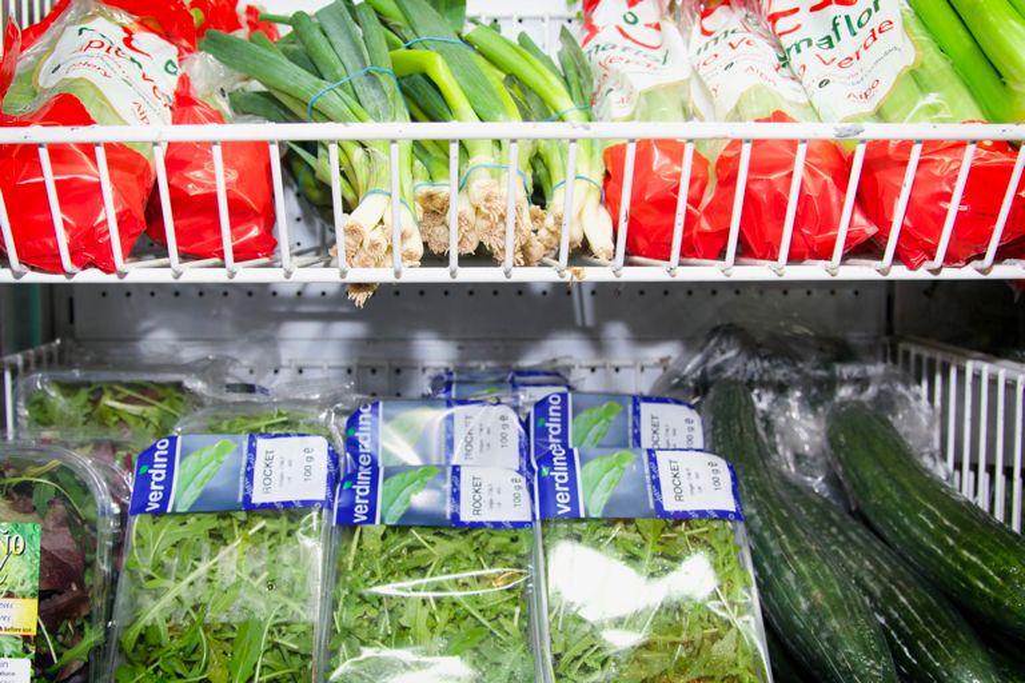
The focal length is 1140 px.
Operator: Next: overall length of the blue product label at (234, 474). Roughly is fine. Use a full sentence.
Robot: The longest visible dimension of the blue product label at (234, 474) is 14 centimeters.
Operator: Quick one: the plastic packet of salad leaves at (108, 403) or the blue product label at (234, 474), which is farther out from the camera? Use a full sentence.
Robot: Between the blue product label at (234, 474) and the plastic packet of salad leaves at (108, 403), the more distant from the lens is the plastic packet of salad leaves.
